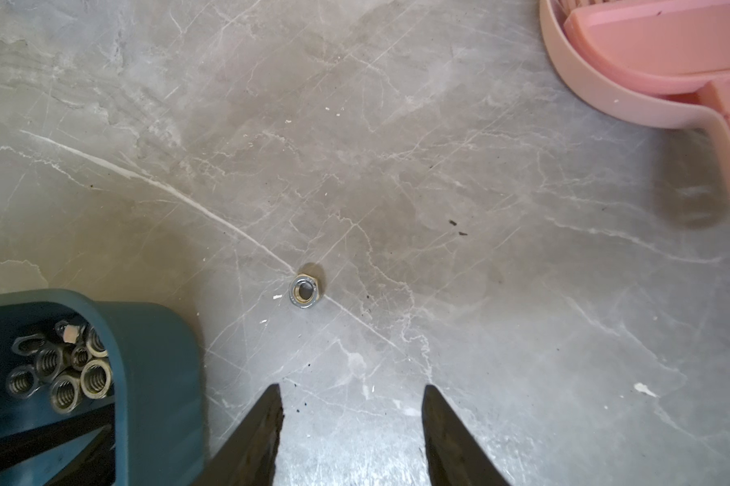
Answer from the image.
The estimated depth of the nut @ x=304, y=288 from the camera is 18 cm.
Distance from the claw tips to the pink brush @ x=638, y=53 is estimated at 22 cm.
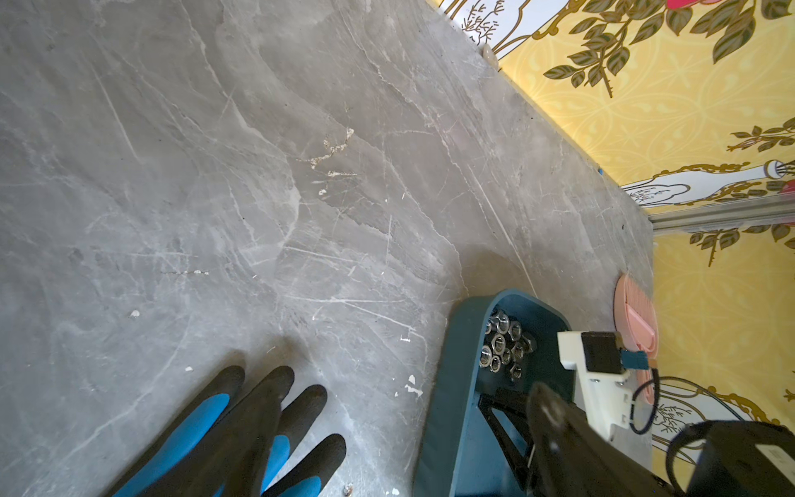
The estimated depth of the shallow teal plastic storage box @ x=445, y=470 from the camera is 24 cm.
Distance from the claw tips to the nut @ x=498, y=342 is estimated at 29 cm.
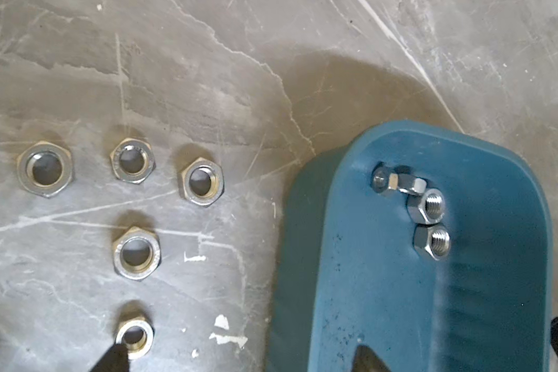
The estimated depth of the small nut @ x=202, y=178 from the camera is 20 cm.
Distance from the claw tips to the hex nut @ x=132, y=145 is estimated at 12 cm.
